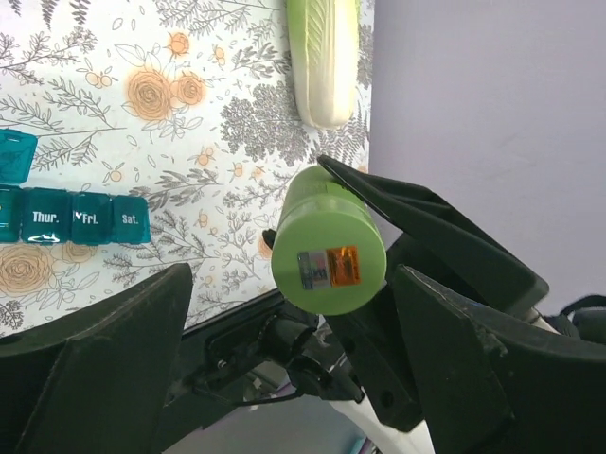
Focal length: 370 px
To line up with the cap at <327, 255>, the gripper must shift right.
